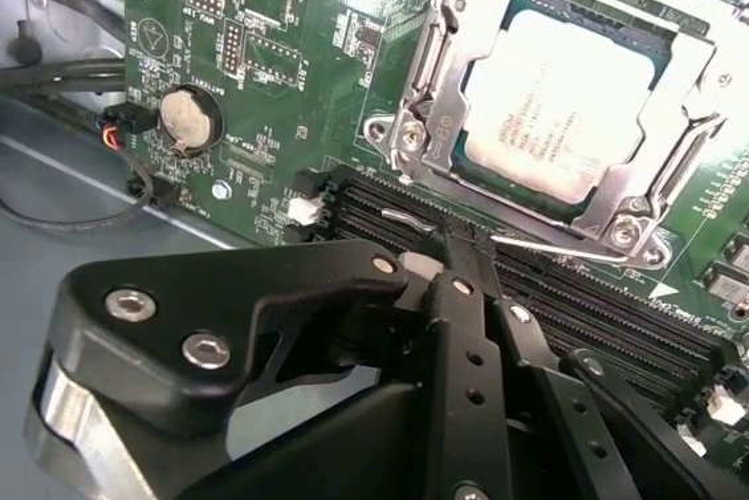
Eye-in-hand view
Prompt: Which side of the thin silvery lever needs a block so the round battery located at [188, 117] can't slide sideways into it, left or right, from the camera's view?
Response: left

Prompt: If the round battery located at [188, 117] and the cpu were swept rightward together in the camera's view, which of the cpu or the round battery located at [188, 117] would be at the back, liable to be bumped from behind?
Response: the round battery

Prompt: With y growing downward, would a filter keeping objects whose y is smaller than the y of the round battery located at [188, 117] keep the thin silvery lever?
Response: no

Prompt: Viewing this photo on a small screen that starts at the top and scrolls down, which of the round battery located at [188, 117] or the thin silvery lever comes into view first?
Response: the round battery

